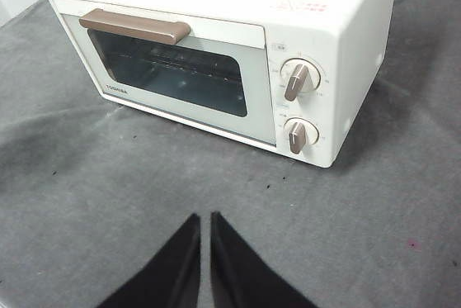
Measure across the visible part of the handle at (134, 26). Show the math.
Real size ≈ 2.2 cm
Opposite edges: (132, 37), (136, 17)
Size in the image = √((136 − 132)² + (37 − 17)²) = 20 px
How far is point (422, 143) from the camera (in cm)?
43.9
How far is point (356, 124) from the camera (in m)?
0.478
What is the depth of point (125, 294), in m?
0.076
